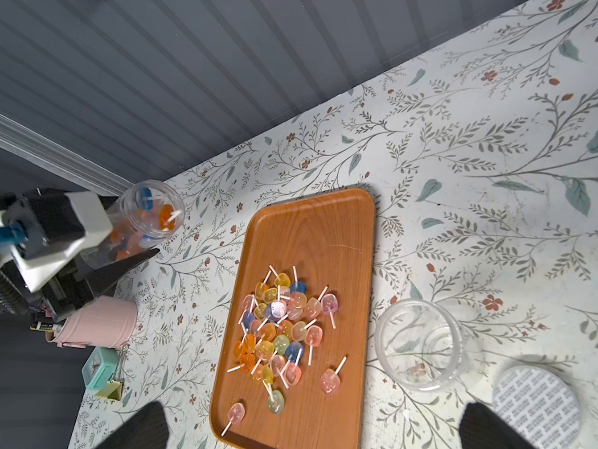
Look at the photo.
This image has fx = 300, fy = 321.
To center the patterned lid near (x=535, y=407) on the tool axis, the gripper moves 6.3 in to the right and 4.3 in down.
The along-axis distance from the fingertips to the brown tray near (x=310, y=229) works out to 12.6 in.
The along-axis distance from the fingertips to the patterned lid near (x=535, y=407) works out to 3.5 in.
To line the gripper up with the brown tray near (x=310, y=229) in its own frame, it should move 0.6 in to the left and 2.9 in down.
